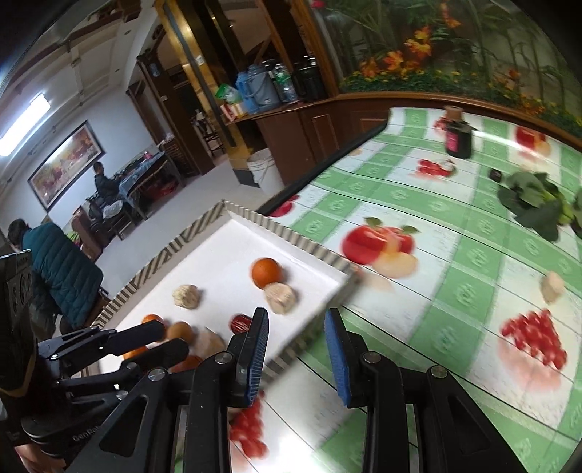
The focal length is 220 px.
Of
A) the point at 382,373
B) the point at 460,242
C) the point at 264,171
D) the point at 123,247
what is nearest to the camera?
the point at 382,373

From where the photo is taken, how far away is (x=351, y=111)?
108.4 centimetres

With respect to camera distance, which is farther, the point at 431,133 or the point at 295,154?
the point at 295,154

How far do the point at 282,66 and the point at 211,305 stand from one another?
165.7 cm

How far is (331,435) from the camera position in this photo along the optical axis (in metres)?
0.123

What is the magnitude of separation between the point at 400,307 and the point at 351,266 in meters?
0.058

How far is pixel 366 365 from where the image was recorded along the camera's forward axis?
7.4 centimetres

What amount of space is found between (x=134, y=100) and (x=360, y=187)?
17.024ft

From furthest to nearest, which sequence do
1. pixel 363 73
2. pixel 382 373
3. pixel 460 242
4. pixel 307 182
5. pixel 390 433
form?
pixel 363 73 > pixel 307 182 > pixel 460 242 > pixel 382 373 > pixel 390 433

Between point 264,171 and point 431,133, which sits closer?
point 431,133

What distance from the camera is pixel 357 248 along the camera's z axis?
0.237 m

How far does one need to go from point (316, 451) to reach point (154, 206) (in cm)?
411.0

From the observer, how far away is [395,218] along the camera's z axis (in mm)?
246

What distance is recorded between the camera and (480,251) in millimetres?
174

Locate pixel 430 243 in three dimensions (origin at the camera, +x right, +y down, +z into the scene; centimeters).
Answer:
(14.6, -1.6, 20.5)

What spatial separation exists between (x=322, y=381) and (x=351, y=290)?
0.082 meters

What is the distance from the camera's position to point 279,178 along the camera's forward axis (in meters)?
1.819

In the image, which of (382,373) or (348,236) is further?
(348,236)

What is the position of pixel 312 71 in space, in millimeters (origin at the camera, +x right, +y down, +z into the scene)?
(113, -1088, 968)

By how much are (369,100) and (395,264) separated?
119.4 cm

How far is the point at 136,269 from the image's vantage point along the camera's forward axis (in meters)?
2.064

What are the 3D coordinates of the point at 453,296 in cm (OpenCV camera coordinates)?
(14.2, 3.4, 16.0)

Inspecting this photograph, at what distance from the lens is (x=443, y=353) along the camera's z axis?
0.443 ft
